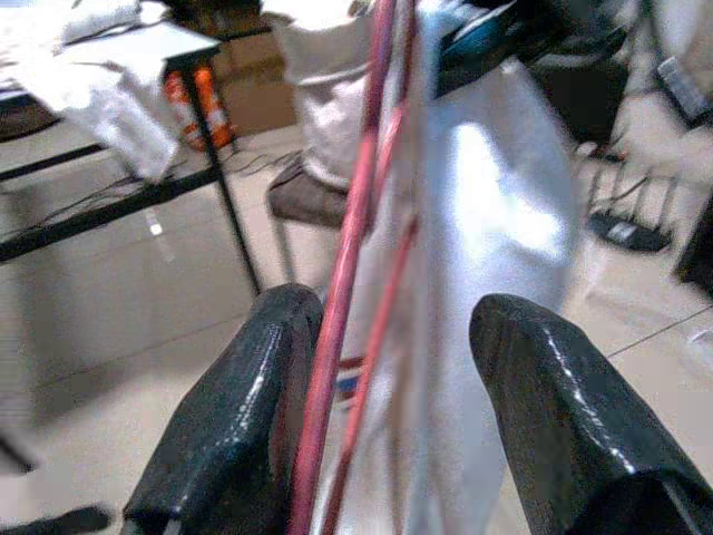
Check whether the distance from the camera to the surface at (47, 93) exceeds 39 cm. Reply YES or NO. YES.
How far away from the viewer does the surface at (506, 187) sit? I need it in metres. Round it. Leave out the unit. 0.20
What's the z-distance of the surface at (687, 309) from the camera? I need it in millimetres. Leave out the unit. 1088
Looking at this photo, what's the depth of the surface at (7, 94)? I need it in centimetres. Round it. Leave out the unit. 61
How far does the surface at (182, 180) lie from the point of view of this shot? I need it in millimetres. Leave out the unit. 835
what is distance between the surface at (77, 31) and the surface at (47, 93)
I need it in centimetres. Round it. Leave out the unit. 28
